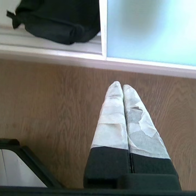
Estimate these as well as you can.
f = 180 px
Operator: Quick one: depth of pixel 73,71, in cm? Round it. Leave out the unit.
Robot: 67
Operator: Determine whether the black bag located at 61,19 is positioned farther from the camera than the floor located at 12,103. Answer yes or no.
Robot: no
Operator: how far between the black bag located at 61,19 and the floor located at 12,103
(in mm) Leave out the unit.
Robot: 364
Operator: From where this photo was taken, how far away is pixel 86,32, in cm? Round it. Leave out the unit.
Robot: 52
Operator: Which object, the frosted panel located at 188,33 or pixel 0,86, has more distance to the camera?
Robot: pixel 0,86
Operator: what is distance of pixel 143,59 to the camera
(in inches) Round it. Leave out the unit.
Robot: 22
